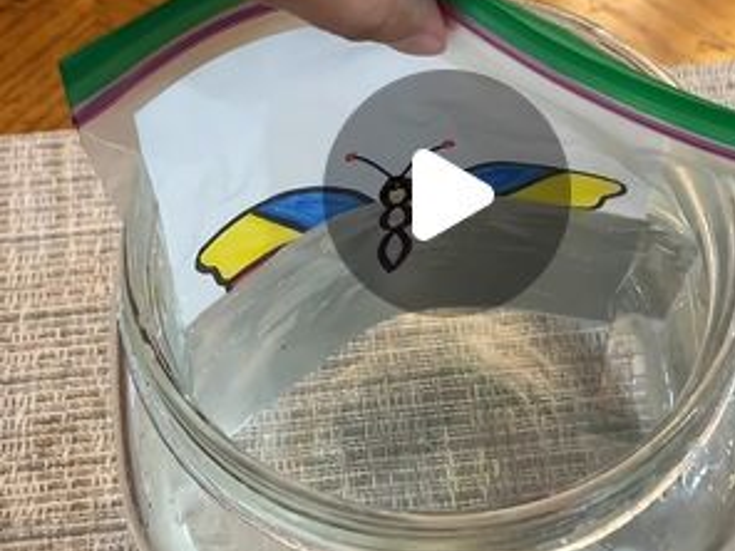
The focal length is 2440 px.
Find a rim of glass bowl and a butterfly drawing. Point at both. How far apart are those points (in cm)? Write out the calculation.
Rim of glass bowl: pixel (470, 527), depth ≈ 55.2 cm
Butterfly drawing: pixel (396, 214), depth ≈ 64.5 cm
Difference across the image ≈ 7.2 cm
Depth difference = 64.5 - 55.2 = 9.3 cm
Total distance = √(difference across the image² + depth difference²) = √(7.2² + 9.3²) = 11.8 cm
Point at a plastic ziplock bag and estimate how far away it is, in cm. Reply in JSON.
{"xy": [286, 117], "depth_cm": 58.2}
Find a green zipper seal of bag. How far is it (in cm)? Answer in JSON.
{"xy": [468, 8], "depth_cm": 54.5}
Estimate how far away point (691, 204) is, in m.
0.611
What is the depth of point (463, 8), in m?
0.545
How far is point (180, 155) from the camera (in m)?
0.571
